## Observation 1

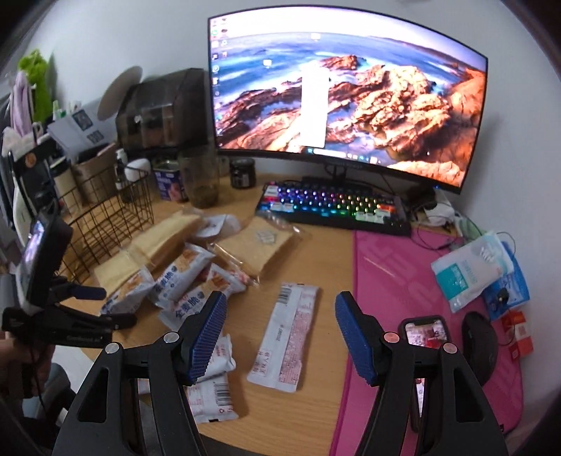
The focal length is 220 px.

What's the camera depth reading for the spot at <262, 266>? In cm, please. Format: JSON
{"estimate_cm": 29.5}
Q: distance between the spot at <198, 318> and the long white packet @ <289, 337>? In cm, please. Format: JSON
{"estimate_cm": 16.5}
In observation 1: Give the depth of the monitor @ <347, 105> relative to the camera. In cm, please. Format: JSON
{"estimate_cm": 31.6}
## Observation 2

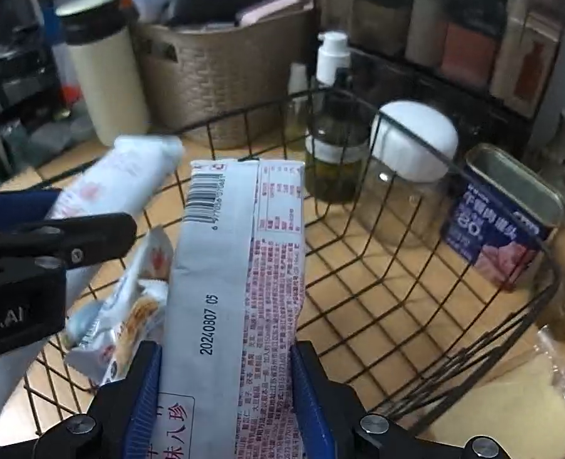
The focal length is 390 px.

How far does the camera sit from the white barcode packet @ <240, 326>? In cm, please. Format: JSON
{"estimate_cm": 12.3}
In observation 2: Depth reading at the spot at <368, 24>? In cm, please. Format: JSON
{"estimate_cm": 33.0}
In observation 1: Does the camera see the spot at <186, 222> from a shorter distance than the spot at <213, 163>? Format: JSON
{"estimate": true}
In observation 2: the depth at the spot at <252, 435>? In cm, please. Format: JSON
{"estimate_cm": 10.5}
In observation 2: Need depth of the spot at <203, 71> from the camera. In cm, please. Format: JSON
{"estimate_cm": 33.6}
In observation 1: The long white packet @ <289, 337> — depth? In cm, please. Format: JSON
{"estimate_cm": 22.6}
